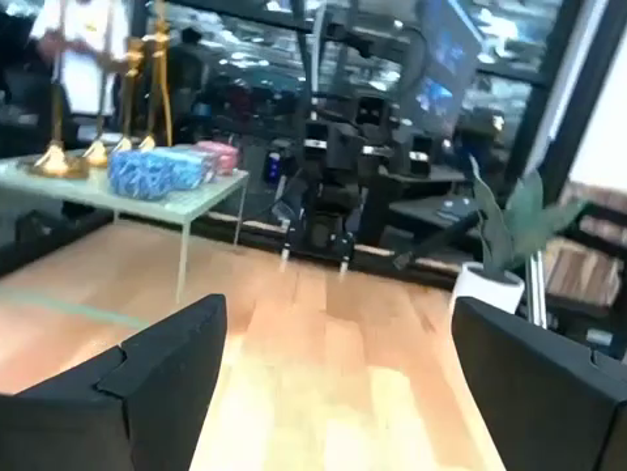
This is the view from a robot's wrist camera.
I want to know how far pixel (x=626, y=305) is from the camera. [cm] 79.3 centimetres
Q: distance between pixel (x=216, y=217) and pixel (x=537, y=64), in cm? 218.8 centimetres
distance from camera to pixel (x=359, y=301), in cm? 63.9 centimetres
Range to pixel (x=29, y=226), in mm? 552 millimetres
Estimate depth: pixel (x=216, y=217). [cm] 78.7 centimetres
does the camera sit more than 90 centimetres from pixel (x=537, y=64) yep
